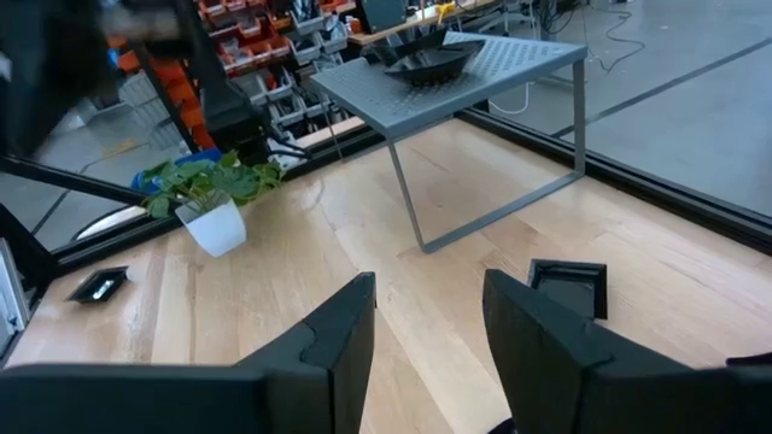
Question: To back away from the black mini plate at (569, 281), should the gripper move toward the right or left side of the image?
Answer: left

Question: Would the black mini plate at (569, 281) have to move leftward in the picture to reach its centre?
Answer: yes

